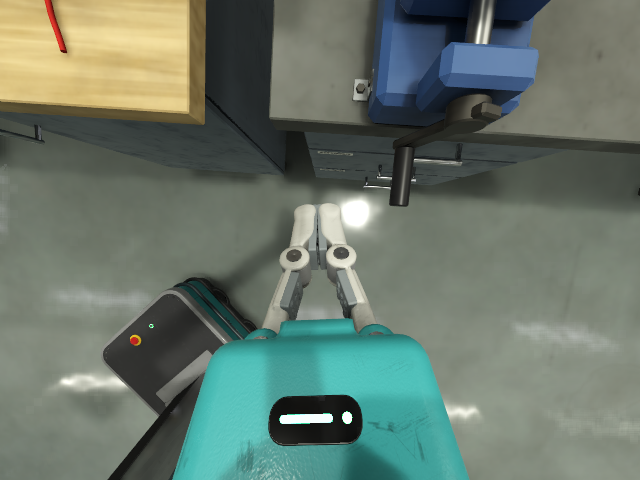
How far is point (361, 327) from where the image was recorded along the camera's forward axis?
3.02 inches

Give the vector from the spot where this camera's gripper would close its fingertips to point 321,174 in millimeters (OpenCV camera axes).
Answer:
(7, -259, 793)

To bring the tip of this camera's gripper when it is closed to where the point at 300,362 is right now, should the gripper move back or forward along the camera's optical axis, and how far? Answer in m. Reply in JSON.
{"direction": "back", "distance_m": 0.066}

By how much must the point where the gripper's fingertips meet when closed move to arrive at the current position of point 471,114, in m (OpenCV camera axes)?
(0.117, -0.090, 0.053)

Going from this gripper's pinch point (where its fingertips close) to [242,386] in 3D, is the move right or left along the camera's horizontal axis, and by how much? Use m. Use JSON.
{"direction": "left", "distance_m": 0.017}

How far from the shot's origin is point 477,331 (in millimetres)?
1188

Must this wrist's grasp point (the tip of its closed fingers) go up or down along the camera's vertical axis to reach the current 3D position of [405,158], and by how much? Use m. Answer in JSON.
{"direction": "up", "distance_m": 0.084}

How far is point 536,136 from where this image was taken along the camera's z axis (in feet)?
0.897

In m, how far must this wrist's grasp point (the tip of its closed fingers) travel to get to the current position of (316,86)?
0.234

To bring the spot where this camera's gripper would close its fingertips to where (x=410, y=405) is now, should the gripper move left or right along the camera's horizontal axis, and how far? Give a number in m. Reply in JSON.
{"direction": "right", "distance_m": 0.020}

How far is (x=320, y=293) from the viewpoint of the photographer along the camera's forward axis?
118.5cm

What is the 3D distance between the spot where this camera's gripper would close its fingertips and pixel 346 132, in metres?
0.235

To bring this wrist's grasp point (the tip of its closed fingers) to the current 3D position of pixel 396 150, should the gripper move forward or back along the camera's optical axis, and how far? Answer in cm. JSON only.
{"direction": "forward", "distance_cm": 13.6}

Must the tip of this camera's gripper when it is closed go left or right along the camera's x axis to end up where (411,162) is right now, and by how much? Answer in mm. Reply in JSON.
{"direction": "right", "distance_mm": 103}

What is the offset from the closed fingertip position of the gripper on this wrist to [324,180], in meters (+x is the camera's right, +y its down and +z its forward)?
(0.023, -0.288, 0.994)

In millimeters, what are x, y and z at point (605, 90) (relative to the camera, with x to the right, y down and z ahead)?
(335, -175, 264)

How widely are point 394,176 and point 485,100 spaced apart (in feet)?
0.333

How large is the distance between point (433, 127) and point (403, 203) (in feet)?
0.261

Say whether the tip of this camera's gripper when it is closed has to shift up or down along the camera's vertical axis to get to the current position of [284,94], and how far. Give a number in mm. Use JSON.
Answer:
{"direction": "up", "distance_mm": 170}
